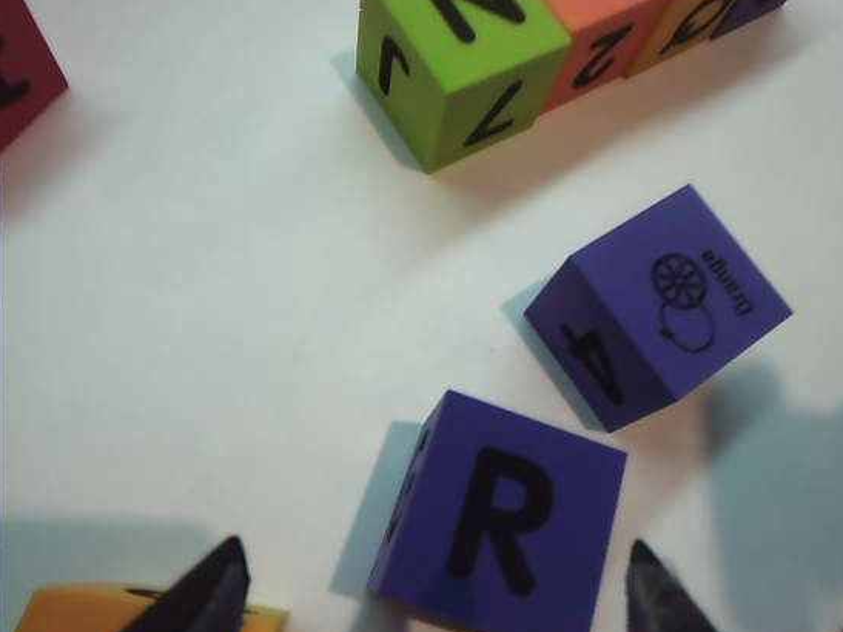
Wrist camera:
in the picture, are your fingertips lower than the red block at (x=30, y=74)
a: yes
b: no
a
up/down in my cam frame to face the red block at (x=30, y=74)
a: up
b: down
a
